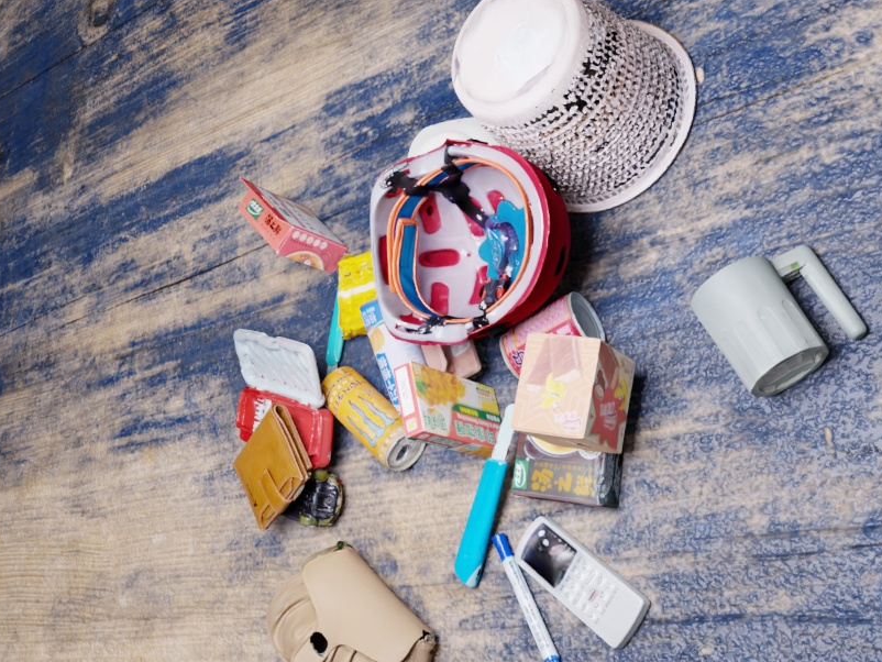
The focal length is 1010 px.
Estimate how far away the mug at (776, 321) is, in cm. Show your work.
Edge pixels: (734, 261), (812, 372)
True span parallel to the image plane ≈ 12.3 cm
Apparent span = sqrt((812 - 734)^2 + (372 - 261)^2) = 136 px
Distance from the camera = focal length * true span / apparent span = 1010 * 12.3 / 136 = 91.3 cm
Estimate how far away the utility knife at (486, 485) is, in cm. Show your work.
Edge pixels: (511, 403), (463, 583)
True span parallel to the image plane ≈ 19.8 cm
Apparent span = sqrt((511 - 463)^2 + (583 - 403)^2) = 186 px
Distance from the camera = focal length * true span / apparent span = 1010 * 19.8 / 186 = 107.5 cm
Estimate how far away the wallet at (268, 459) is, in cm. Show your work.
Edge pixels: (279, 403), (263, 529)
True span parallel to the image plane ≈ 15.3 cm
Apparent span = sqrt((279 - 263)^2 + (529 - 403)^2) = 127 px
Distance from the camera = focal length * true span / apparent span = 1010 * 15.3 / 127 = 121.7 cm
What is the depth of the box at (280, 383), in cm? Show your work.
Edge pixels: (236, 330), (326, 466)
True span parallel to the image plane ≈ 20.3 cm
Apparent span = sqrt((326 - 236)^2 + (466 - 330)^2) = 163 px
Distance from the camera = focal length * true span / apparent span = 1010 * 20.3 / 163 = 125.8 cm
